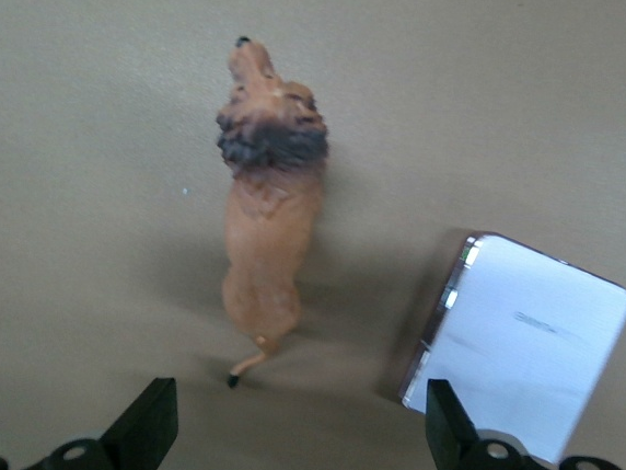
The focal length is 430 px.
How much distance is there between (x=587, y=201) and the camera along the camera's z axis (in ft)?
0.617

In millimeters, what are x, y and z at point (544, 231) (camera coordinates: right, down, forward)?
(106, -1, 189)

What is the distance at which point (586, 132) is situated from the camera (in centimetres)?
18.4

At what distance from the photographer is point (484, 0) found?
0.177 meters

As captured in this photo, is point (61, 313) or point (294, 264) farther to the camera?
point (61, 313)

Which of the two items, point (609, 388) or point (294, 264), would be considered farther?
point (609, 388)

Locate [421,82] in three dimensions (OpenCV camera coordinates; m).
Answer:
(0.047, -0.066, 0.181)

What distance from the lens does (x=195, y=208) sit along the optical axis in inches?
7.35

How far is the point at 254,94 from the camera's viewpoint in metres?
0.113

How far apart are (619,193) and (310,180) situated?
6.05 inches

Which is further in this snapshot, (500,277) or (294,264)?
(500,277)

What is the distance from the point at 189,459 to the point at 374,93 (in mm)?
187

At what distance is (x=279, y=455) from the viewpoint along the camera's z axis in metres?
0.200

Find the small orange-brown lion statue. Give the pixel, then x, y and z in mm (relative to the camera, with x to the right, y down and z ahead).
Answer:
(270, 216), at (-13, -6, 133)

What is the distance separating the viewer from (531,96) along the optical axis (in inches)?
7.18

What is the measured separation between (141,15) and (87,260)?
10.7 cm

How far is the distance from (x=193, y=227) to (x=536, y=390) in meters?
0.168

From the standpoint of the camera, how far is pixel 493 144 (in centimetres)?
18.5
